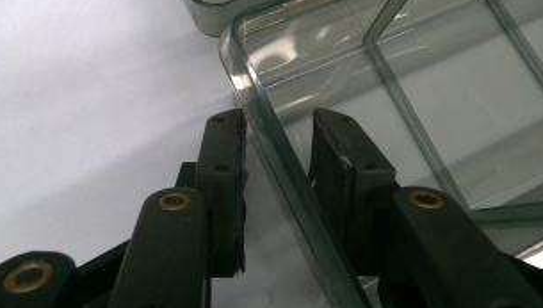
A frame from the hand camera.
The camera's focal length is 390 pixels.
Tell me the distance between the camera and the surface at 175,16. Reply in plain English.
The distance from the camera to the surface at 175,16 is 4.7 inches.
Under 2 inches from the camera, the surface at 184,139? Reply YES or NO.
NO
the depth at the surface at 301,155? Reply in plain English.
Looking through the camera, the surface at 301,155 is about 4.4 inches away.
